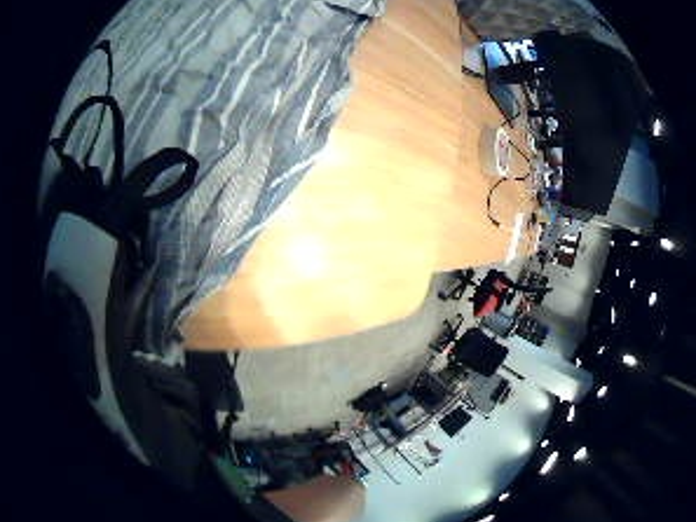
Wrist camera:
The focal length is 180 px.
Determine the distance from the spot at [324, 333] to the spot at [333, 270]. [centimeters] 6.2 centimeters
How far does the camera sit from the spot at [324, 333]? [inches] 6.4 inches
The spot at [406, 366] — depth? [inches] 81.4 inches
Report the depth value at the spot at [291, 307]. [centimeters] 14.0 centimeters
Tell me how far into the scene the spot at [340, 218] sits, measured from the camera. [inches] 5.3 inches
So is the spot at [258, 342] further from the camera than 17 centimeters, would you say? no
